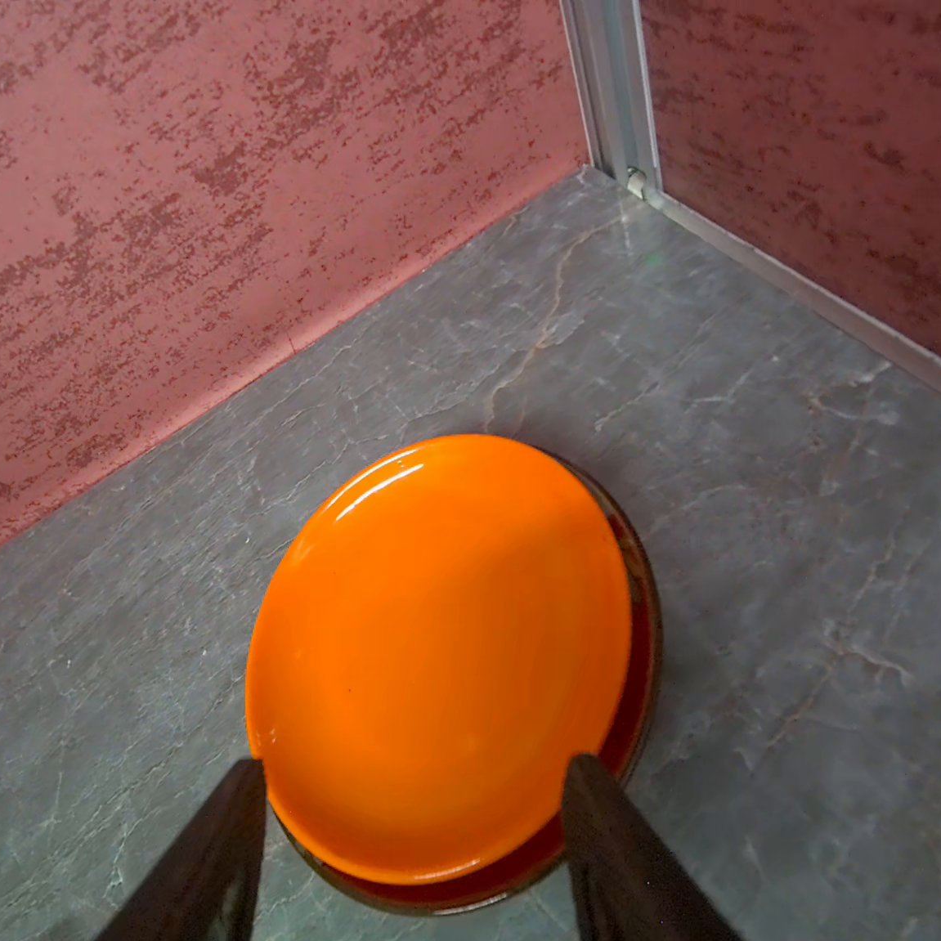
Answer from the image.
Q: distance gripper fingertips→the orange plate at (436,646) (centimeters)? Leave out the unit.
A: 11.8
